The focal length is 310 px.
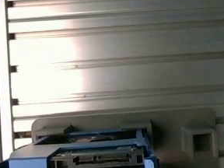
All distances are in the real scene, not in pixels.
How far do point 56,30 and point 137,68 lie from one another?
0.360 ft

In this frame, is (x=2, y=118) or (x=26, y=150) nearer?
(x=26, y=150)

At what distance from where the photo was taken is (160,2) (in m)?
0.372

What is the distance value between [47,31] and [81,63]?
57mm

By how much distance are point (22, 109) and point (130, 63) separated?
142 mm

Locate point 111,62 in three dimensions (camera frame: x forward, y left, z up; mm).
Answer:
(376, 0, 26)

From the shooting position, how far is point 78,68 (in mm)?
379

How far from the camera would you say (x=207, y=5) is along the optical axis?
367mm

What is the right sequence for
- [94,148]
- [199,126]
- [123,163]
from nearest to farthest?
[123,163] → [94,148] → [199,126]

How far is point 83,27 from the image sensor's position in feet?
1.241

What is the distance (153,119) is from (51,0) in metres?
0.191

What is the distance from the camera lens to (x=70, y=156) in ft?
0.749

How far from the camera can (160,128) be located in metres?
0.366

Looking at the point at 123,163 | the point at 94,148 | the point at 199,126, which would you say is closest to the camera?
the point at 123,163

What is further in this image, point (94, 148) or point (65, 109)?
point (65, 109)

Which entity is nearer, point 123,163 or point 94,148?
point 123,163

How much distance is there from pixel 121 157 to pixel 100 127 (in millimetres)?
153

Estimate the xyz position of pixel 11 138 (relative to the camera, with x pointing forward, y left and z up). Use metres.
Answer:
(0.384, 0.119, -0.065)

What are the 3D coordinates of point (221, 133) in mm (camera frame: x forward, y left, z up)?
(366, -134, -60)

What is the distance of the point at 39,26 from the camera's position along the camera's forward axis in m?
0.382

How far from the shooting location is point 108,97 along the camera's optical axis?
1.235ft

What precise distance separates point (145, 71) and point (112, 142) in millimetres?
135

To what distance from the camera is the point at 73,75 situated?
14.93 inches
